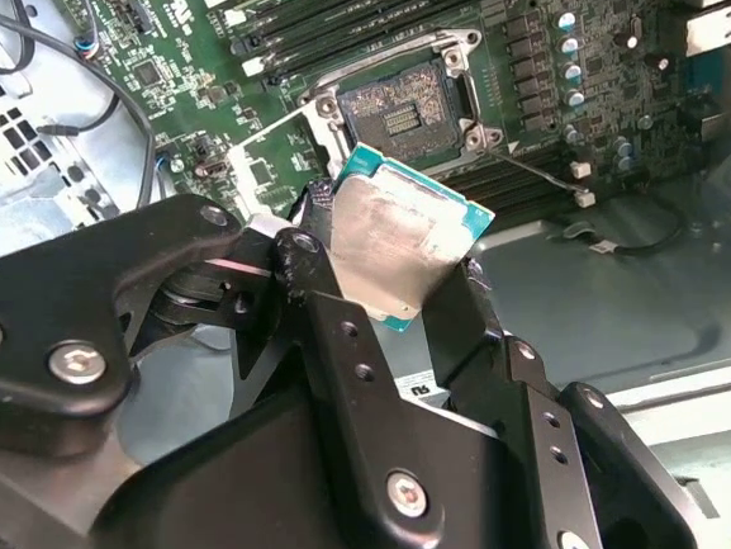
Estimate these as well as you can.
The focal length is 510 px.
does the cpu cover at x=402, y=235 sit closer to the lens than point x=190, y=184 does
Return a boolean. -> True
